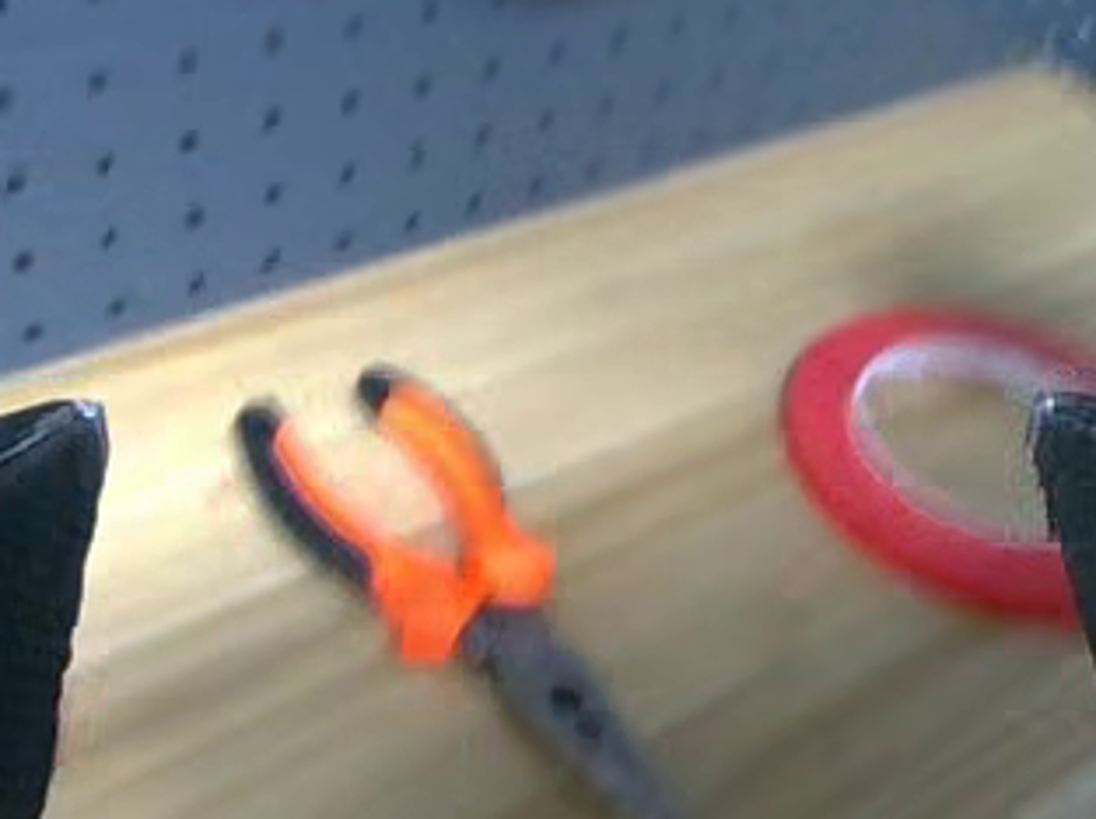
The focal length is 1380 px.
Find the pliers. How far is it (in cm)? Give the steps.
Position in the image: (481, 607)
Opposite edges: (427, 664), (552, 551)
Apparent size = √((552 − 427)² + (664 − 551)²) = 169 px
Physical size ≈ 4.0 cm
Distance from the camera = focal length × physical size ÷ apparent size = 1380 × 4.0 ÷ 169 = 32.7 cm
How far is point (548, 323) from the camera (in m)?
0.42
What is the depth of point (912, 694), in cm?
33.2
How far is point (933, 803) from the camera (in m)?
0.31
